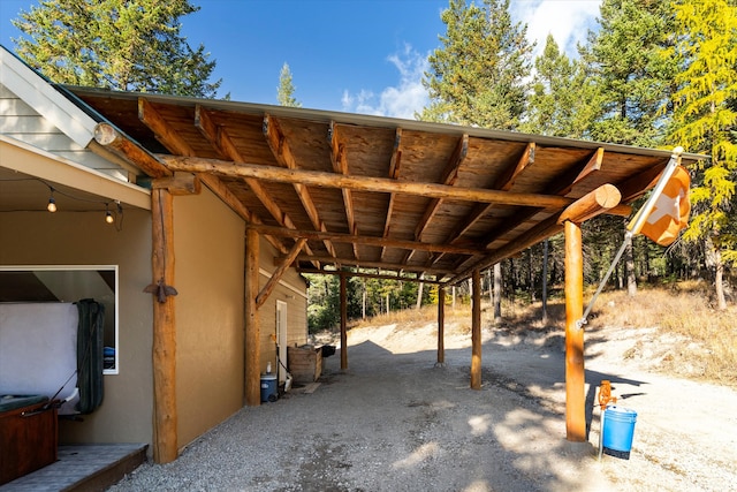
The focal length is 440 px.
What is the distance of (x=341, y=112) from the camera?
4.11m

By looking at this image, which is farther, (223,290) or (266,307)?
(266,307)

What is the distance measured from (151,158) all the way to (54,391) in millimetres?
2497

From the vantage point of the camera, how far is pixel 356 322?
3145 centimetres

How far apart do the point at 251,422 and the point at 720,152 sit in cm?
1732

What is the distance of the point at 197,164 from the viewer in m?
4.76

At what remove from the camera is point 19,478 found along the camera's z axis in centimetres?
350

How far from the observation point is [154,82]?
57.4 ft

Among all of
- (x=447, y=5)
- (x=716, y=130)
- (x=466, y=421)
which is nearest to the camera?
(x=466, y=421)

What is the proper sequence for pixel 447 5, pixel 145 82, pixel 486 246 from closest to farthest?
1. pixel 486 246
2. pixel 145 82
3. pixel 447 5

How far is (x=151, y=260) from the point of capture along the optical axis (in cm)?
464

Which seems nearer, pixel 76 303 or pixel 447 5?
pixel 76 303

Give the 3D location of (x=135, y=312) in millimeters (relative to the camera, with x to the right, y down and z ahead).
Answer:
(-2412, 691, 4570)

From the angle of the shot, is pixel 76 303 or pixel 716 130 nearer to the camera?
pixel 76 303

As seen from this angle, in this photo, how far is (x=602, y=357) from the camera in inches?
565

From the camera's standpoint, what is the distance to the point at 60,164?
3273 millimetres

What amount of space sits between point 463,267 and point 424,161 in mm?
6864

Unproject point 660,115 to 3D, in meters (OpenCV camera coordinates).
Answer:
(12.11, -5.40, 18.33)

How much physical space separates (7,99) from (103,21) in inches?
575

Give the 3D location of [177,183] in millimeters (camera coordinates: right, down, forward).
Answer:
(-2000, -653, 4637)

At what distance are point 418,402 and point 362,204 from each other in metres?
3.63

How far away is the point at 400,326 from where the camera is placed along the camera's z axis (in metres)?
26.1

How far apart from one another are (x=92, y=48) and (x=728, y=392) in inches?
845
